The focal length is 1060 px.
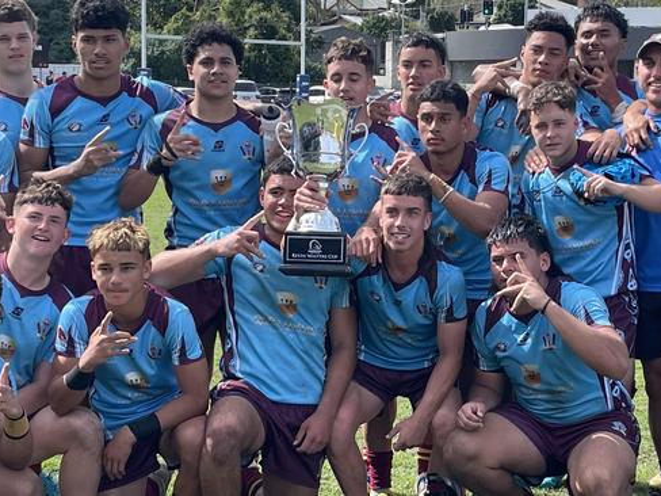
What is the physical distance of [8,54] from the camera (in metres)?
5.90

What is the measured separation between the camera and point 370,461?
5543 millimetres

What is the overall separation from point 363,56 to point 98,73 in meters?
1.39

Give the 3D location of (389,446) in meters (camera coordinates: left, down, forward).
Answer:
(-0.31, 1.05, 5.61)

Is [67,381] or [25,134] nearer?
[67,381]

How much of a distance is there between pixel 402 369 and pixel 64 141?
2.14m

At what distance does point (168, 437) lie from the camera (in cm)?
475

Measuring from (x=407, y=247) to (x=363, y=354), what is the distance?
65cm

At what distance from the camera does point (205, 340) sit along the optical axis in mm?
5629

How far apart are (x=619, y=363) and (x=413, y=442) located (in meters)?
0.98

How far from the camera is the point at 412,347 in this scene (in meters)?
5.17

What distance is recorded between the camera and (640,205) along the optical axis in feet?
16.2

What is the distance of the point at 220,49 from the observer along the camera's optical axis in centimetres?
544

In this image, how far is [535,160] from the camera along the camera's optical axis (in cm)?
527

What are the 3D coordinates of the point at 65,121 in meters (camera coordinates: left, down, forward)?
(1.38, -0.66, 5.56)

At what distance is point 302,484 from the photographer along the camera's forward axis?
15.9ft

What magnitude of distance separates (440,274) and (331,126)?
87cm

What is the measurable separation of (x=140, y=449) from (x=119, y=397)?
257 mm

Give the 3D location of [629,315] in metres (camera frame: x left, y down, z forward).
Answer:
(-1.44, 0.32, 5.14)

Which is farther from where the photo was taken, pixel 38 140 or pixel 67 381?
pixel 38 140
